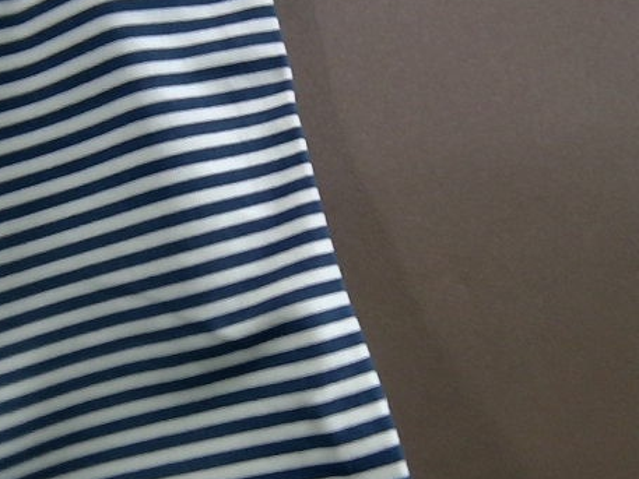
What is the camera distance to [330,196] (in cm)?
16.4

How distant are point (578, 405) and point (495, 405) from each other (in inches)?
0.80

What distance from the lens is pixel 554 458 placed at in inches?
6.47

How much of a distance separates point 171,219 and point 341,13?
2.70 inches

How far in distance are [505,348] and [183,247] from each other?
0.083 meters

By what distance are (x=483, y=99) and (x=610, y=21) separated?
0.124ft

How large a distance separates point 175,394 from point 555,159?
109 millimetres

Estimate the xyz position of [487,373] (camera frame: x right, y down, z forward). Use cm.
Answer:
(4.2, 3.3, 16.4)

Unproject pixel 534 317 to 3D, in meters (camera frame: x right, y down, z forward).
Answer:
(0.053, 0.019, 0.164)

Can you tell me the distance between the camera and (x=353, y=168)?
0.537 ft

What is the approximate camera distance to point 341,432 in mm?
149

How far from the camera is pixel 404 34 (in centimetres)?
16.4

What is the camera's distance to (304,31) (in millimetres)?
164

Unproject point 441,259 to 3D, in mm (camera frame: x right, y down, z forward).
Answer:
(30, 5, 164)

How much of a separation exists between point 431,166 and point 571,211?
37 mm

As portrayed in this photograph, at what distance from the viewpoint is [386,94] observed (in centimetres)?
16.4

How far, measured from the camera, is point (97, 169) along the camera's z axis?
15.0cm

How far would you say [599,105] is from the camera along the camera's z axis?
0.164 meters
